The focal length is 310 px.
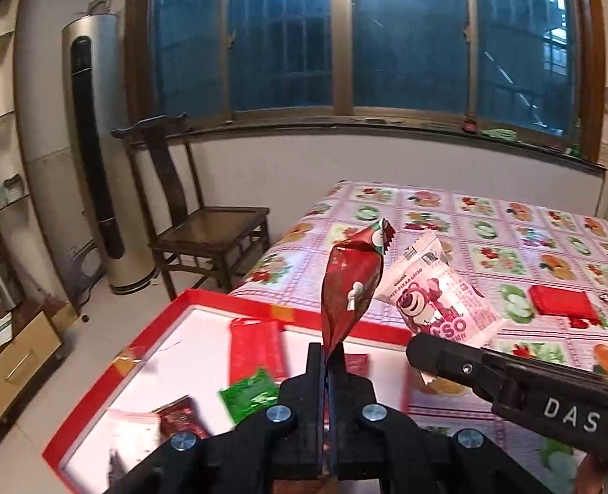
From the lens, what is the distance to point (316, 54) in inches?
52.95

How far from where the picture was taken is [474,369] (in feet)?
0.36

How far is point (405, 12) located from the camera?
1075mm

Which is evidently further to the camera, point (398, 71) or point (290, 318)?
point (398, 71)

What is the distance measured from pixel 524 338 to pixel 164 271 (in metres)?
1.33

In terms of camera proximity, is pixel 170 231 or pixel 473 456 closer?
pixel 473 456

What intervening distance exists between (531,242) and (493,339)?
316 millimetres

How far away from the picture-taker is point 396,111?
1.30 metres

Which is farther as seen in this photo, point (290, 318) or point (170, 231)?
point (170, 231)

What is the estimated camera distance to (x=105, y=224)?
1456 millimetres

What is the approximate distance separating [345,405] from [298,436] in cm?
1.9

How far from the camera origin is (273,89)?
4.844 ft

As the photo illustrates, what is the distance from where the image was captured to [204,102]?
1.58m

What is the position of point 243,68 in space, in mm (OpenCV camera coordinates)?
(-346, -982, 1466)

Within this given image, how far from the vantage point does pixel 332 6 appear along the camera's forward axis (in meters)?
1.13

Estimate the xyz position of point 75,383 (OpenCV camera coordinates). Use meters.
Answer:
(-1.095, 0.604, 1.037)

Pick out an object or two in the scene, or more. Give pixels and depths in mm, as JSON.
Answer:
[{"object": "bear packet", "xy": [437, 298], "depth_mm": 150}, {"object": "wooden chair", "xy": [208, 234], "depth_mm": 1206}, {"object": "dark red snack packet", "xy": [350, 292], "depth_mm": 110}, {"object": "tall silver air conditioner", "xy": [93, 154], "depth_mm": 1289}, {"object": "flat red packet", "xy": [559, 298], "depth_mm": 298}, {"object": "red-rimmed white box", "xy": [208, 298], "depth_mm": 332}]

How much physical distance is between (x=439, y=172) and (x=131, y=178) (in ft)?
5.35
